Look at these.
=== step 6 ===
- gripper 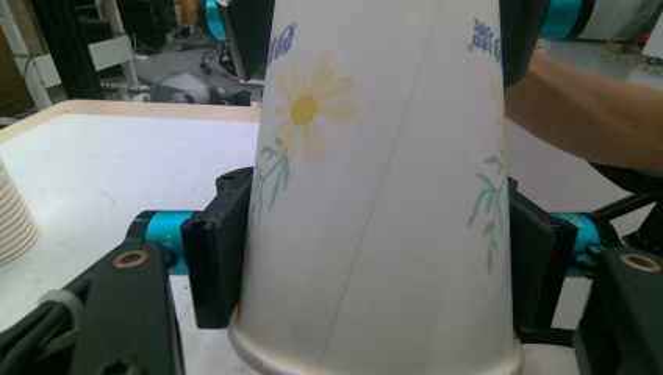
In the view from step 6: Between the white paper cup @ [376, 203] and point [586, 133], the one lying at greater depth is point [586, 133].
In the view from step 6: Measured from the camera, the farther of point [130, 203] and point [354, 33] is point [130, 203].
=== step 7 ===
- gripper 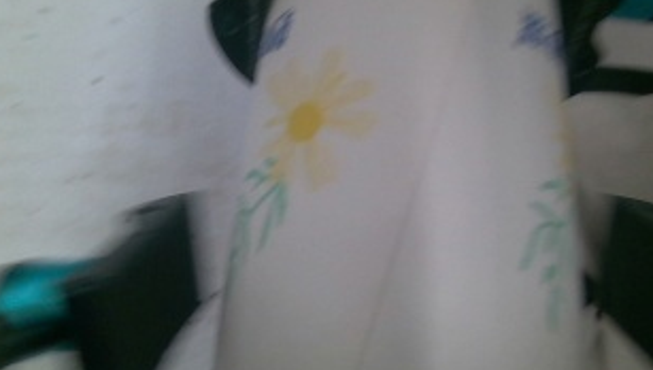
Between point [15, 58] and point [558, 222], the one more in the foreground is point [558, 222].
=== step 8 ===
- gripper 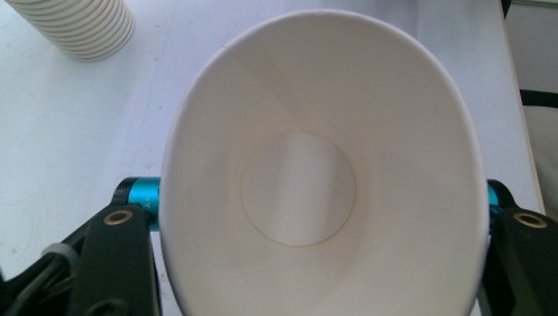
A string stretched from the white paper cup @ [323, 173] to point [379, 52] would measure 5.5 cm.
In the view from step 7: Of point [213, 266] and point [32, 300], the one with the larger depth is point [213, 266].
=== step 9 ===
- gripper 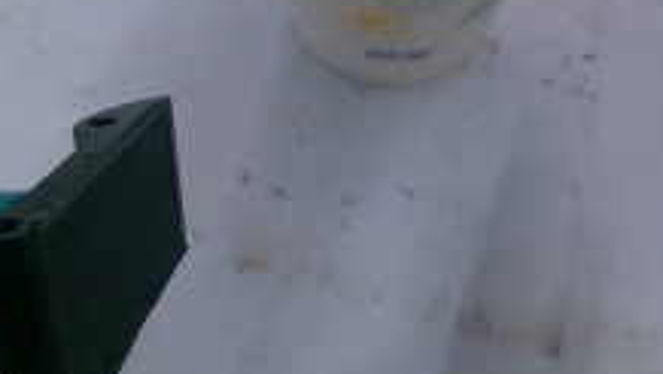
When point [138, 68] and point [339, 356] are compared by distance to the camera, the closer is point [339, 356].
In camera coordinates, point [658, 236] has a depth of 14.9 cm.
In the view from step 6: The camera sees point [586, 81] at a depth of 28.6 cm.
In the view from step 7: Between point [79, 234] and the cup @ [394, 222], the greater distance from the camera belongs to point [79, 234].
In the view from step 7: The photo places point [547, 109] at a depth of 6.5 cm.
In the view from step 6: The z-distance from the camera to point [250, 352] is 7.1 cm.
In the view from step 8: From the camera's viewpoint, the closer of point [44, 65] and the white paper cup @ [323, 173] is the white paper cup @ [323, 173].
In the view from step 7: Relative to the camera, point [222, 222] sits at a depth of 20.4 cm.
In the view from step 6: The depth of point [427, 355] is 6.3 cm.
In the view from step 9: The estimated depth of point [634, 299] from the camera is 14.6 cm.
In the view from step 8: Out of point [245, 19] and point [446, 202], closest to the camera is point [446, 202].
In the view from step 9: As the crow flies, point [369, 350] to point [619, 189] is 6.9 cm.
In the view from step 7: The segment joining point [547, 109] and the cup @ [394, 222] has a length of 3.1 cm.
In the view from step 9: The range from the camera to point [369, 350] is 14.5 cm.
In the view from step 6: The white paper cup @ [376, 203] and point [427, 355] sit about 3.0 cm from each other.
